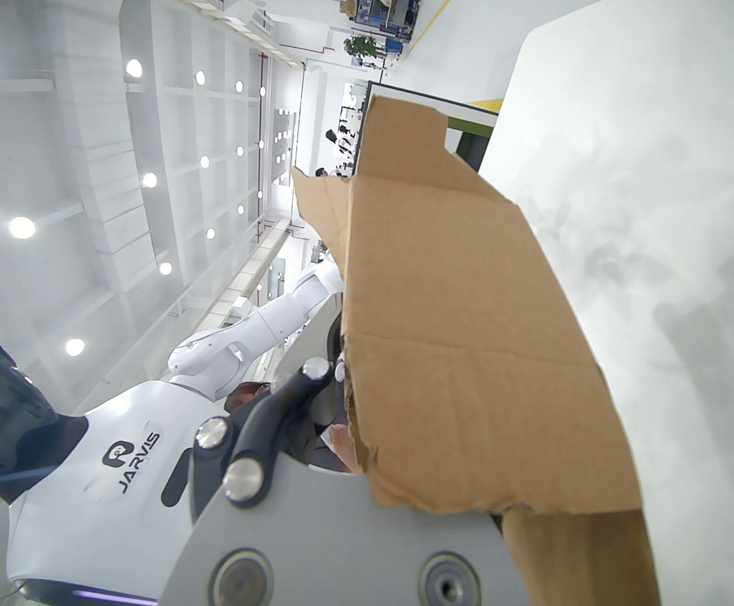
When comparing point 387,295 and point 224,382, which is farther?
point 224,382

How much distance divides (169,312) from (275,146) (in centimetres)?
448.5

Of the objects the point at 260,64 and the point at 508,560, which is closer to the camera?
the point at 508,560

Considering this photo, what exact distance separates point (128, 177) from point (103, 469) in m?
5.129

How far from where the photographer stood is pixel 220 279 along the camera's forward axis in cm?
596.5

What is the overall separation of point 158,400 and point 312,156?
6913mm

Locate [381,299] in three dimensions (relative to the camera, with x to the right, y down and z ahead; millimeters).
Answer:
(6, 4, 77)

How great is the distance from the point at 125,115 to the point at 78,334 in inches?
125.54

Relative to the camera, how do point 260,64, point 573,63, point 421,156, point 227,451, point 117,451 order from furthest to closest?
point 260,64 → point 573,63 → point 117,451 → point 421,156 → point 227,451

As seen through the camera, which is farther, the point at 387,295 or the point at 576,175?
the point at 576,175

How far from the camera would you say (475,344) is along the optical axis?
0.235 ft

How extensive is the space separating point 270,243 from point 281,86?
362.7 cm

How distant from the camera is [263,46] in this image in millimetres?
5173

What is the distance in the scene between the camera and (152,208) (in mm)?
4372

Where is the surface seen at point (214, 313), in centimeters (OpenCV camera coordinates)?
(-307.7, 60.2, 562.8)

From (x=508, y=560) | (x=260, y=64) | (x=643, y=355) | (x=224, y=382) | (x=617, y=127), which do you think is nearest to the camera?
(x=508, y=560)

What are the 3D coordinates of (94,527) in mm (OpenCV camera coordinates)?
(-284, 261, 246)

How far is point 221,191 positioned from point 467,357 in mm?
6696

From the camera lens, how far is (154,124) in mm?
3902

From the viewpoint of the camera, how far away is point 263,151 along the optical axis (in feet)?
21.560

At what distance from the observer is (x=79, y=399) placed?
3.499 meters

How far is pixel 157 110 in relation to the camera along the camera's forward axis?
12.583 ft

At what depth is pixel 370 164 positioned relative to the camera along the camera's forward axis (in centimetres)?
10.6
